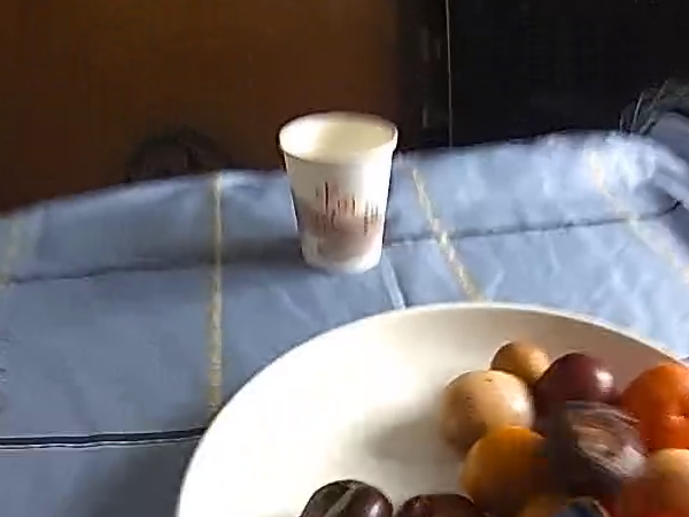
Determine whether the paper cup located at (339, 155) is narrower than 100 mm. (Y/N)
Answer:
Y
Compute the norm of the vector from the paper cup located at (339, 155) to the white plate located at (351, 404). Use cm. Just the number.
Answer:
16
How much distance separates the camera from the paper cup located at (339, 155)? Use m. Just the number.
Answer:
0.41
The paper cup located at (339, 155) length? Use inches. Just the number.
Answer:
4
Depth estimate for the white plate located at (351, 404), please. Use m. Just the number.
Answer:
0.33
